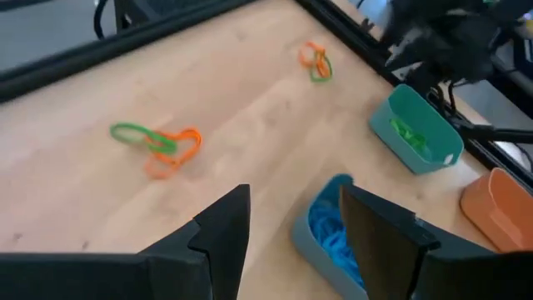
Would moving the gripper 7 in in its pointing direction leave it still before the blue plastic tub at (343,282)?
No
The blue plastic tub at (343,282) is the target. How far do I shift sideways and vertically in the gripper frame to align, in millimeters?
Right by 68 mm / down by 169 mm
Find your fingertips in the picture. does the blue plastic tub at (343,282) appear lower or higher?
Lower
